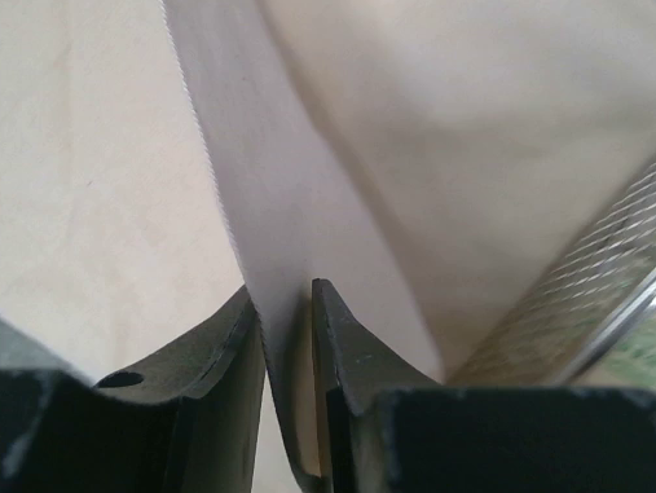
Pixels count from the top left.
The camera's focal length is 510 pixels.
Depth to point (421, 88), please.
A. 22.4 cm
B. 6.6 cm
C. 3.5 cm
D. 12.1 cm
A
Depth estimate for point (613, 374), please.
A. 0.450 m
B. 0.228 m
B
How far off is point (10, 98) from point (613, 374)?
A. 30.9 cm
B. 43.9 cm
A
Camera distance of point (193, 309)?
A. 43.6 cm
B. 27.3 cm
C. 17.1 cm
B
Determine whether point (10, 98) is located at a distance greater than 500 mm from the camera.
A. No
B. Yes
A
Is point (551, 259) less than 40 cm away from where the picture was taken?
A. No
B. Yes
B
